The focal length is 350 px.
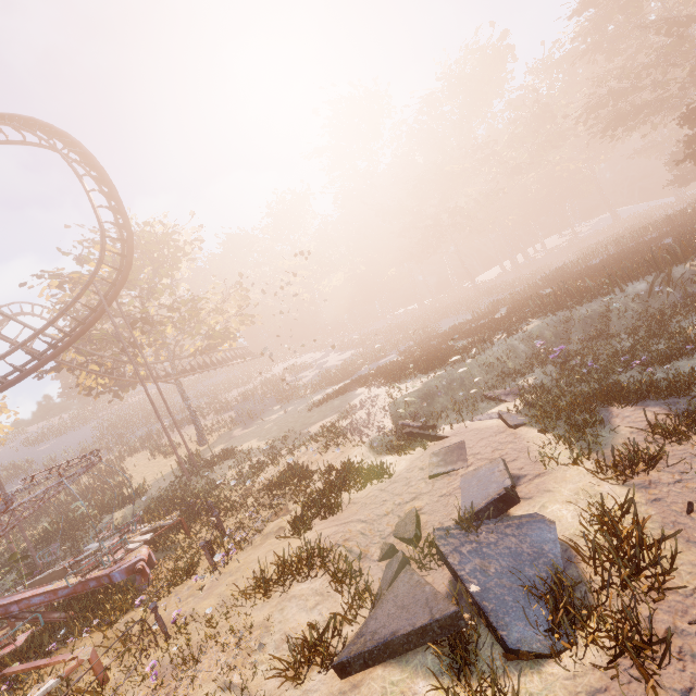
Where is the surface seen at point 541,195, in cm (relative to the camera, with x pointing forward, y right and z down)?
(7644, 4240, -3356)

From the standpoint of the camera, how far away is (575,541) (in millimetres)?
4980

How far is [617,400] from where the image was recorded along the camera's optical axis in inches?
319

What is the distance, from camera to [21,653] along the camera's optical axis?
8.34 m

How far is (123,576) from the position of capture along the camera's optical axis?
968 cm

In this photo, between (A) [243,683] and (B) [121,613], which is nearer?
(A) [243,683]

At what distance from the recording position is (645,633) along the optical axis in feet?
11.6

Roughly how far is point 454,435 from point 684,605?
7150 mm

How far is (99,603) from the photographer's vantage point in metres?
9.68

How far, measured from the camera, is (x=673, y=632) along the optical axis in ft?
11.2

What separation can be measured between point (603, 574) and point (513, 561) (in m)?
1.12

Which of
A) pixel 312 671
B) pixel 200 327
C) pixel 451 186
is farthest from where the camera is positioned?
pixel 451 186

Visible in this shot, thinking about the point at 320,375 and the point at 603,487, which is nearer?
the point at 603,487

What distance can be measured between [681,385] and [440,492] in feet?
18.0

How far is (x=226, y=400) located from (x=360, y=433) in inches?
1319

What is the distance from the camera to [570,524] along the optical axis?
5312 millimetres

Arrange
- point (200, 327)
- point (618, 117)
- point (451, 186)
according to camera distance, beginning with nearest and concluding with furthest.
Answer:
point (200, 327) < point (618, 117) < point (451, 186)

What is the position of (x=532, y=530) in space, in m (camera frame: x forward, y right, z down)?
(5.46, 2.89, 2.86)

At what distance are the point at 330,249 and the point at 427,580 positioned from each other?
58.1 metres

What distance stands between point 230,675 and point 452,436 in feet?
25.5

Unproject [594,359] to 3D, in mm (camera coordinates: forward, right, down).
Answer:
(11500, 8140, 377)

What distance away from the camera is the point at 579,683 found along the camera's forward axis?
3.38m
